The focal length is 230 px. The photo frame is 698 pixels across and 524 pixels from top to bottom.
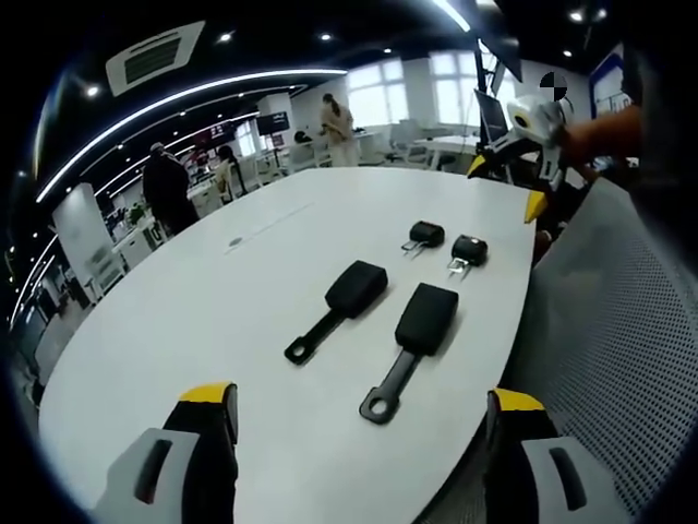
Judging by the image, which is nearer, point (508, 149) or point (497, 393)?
point (497, 393)

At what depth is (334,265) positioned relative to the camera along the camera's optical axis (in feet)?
1.192

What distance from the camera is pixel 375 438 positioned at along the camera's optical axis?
16.5cm

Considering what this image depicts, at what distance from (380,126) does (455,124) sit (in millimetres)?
1577

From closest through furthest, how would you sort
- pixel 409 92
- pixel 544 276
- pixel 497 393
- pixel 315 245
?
pixel 497 393
pixel 544 276
pixel 315 245
pixel 409 92

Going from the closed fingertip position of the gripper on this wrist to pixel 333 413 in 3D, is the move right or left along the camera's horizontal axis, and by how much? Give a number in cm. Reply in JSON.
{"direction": "left", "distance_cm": 2.8}

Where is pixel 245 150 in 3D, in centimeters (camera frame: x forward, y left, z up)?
(511.5, 312.5, 348.5)

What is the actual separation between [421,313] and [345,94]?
19.159 feet

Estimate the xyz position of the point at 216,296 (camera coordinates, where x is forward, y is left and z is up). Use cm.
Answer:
(34.9, 25.0, -3.3)

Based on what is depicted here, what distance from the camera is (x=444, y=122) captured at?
343.5 cm

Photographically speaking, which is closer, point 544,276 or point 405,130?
point 544,276

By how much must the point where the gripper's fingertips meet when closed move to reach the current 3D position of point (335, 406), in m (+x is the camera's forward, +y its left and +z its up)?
(0.078, 0.027, -0.062)

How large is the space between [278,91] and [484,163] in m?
6.569

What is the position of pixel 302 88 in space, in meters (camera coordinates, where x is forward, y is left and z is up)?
(4.542, 1.528, 5.013)

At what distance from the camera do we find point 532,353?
0.655 feet

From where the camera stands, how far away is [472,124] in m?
3.032

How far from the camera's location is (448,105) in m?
3.170

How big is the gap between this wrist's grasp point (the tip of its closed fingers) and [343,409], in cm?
10.0

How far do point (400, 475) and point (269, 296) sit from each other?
0.944 ft

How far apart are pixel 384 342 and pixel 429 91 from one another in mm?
4819

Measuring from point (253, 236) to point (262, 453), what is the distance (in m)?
0.471

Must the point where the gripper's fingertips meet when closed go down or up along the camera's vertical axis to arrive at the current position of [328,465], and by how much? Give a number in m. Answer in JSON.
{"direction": "down", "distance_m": 0.101}

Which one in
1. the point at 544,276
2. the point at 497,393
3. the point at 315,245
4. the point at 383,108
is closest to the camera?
the point at 497,393

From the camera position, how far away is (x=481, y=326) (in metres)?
0.234

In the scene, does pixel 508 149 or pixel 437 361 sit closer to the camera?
pixel 437 361

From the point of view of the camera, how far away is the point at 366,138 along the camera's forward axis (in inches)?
160.55

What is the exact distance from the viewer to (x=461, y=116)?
10.373ft
